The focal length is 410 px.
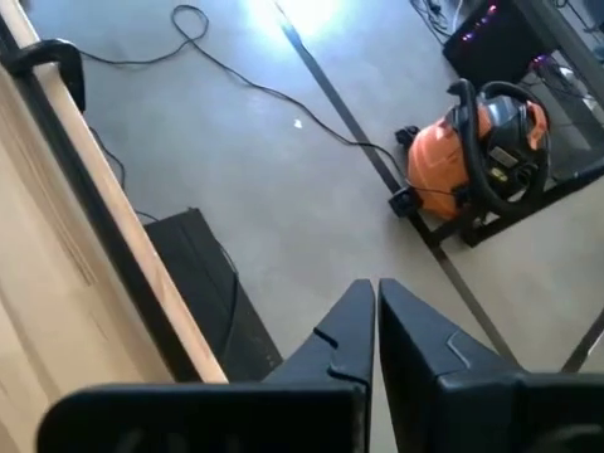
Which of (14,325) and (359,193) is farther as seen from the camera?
(359,193)

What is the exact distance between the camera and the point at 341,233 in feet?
5.42

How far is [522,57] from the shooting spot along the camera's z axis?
223.0cm

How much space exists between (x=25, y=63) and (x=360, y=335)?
0.55 m

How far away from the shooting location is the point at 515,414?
3.7cm

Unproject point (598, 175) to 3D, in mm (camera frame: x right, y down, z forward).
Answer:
(1044, -180, 1338)

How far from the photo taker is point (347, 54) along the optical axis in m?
2.15

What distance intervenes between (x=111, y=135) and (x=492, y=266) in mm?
1740

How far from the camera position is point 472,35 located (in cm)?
242.1

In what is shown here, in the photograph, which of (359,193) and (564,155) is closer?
(359,193)

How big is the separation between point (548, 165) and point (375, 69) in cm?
108.0

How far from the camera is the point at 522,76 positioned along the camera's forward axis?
2.31 m

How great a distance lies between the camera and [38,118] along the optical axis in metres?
0.48

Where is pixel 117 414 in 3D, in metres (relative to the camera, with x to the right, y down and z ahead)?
(-0.016, 0.016, 0.036)

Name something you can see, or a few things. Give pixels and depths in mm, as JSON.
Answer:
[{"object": "orange vacuum", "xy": [475, 145], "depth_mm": 1459}, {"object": "floor", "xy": [243, 165], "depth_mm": 1604}]

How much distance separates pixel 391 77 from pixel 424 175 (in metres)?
0.81

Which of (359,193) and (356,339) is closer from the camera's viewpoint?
(356,339)

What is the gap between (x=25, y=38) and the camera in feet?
1.65
